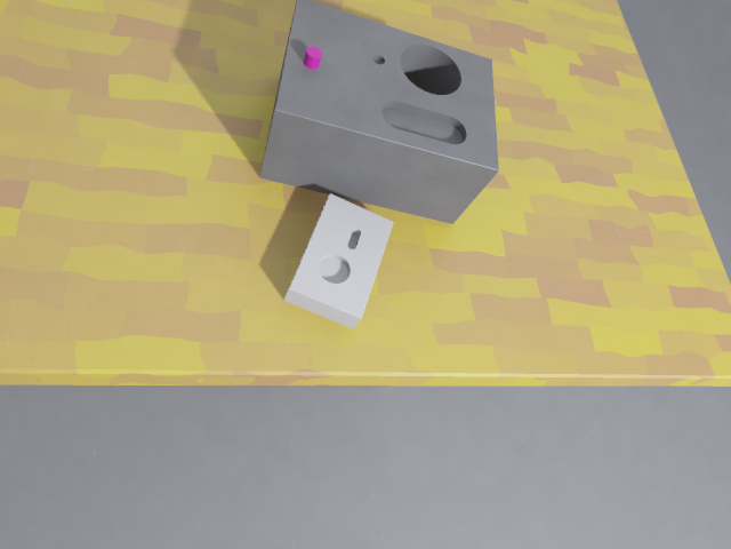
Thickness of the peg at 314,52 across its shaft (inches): 0.4 inches
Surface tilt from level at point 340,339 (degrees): 0 degrees
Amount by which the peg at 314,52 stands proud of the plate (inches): 0.4 inches
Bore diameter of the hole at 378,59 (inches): 0.4 inches
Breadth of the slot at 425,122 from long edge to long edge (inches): 1.0 inches
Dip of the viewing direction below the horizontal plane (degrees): 59 degrees
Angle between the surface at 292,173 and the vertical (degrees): 0 degrees
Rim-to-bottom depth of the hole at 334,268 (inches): 0.2 inches
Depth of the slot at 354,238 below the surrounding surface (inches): 0.3 inches
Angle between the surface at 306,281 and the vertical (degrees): 90 degrees
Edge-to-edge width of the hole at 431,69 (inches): 1.9 inches
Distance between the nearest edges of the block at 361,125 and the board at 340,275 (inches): 0.5 inches
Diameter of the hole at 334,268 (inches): 0.9 inches
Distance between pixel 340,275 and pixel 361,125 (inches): 3.9 inches
